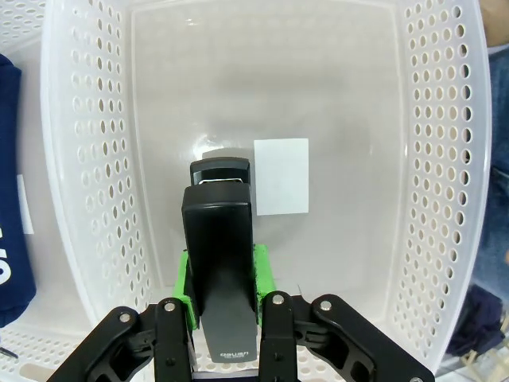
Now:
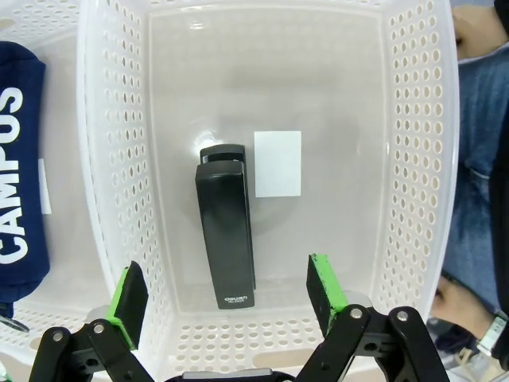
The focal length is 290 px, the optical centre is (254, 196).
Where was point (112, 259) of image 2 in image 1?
[91, 293]
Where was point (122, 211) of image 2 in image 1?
[101, 239]
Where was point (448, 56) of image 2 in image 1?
[478, 50]
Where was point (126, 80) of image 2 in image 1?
[102, 85]
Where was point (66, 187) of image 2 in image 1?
[47, 205]
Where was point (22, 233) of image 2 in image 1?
[4, 255]
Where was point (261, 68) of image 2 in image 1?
[260, 65]
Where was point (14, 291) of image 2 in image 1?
[0, 318]
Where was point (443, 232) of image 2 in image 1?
[469, 254]
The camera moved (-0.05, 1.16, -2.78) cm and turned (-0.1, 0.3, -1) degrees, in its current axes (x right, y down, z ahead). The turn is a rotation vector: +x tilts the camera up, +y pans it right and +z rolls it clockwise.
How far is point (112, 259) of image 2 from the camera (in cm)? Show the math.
In image 1: (91, 293)
Lens distortion: too large to triangulate
Depth ≈ 15.1 cm
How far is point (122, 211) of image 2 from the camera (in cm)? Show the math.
In image 1: (101, 239)
Lens distortion: too large to triangulate
Depth ≈ 16.2 cm
